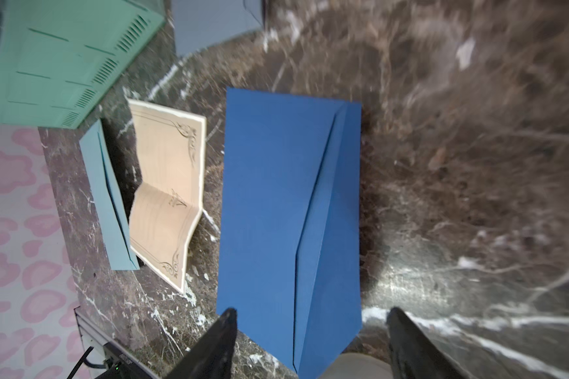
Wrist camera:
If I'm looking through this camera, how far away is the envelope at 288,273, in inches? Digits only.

6.8

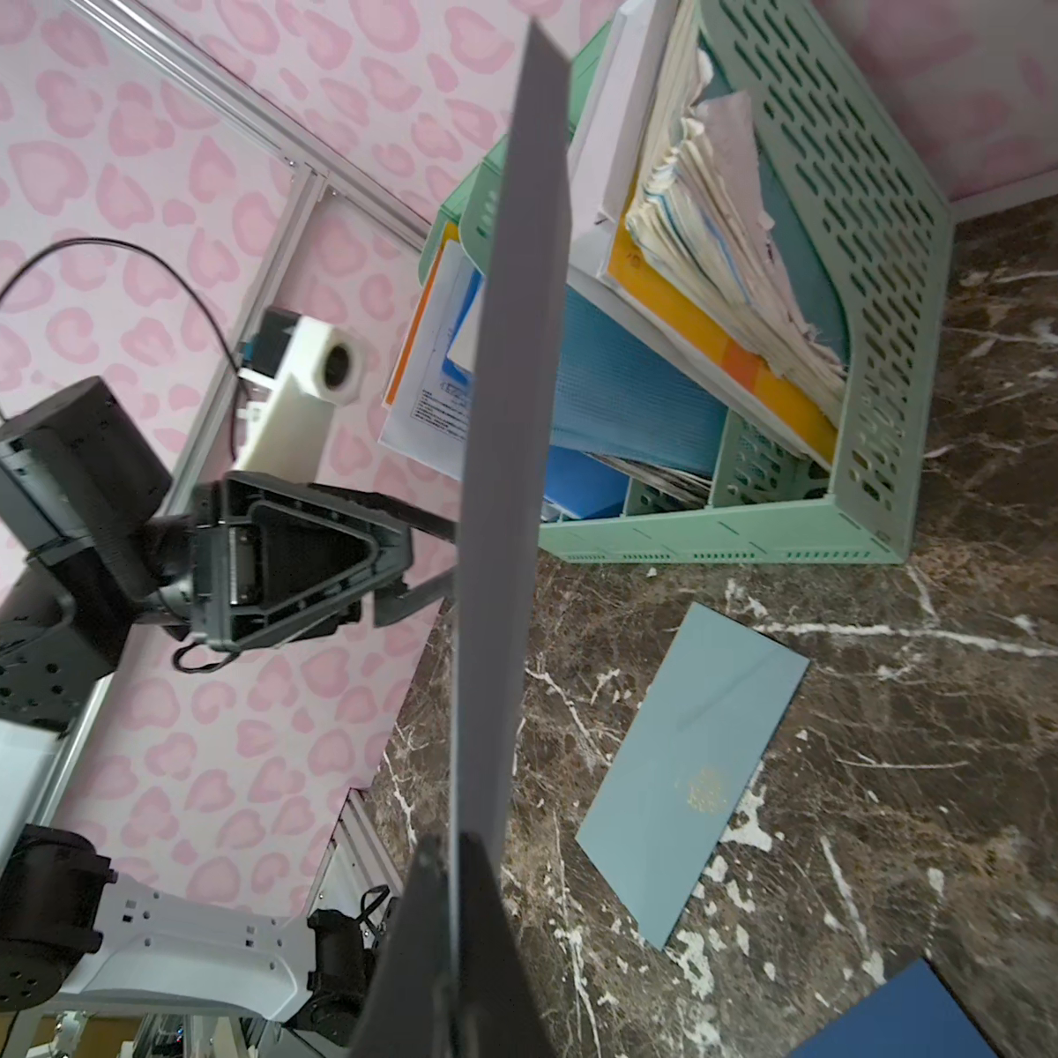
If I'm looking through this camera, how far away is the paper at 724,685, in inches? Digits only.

17.9

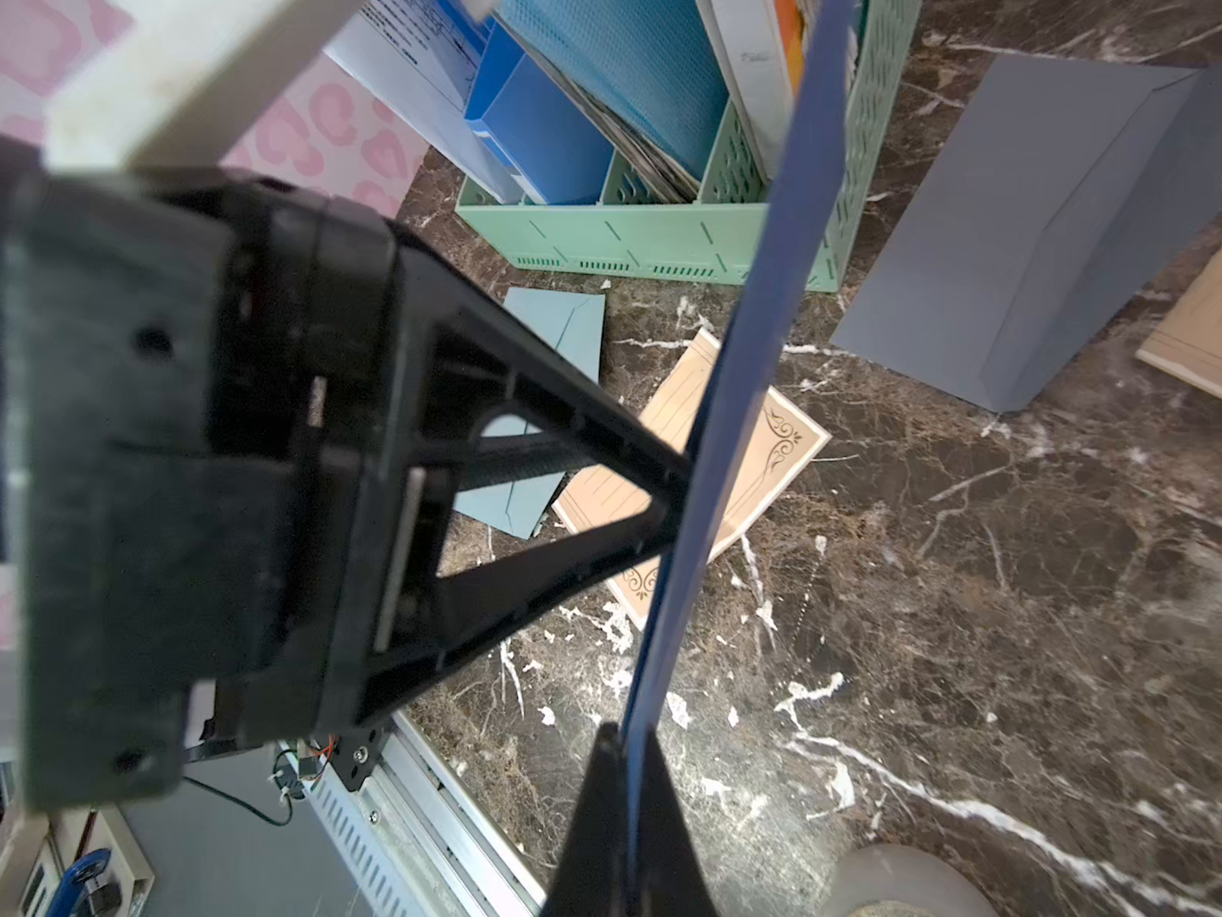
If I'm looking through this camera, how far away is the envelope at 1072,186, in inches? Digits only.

12.6

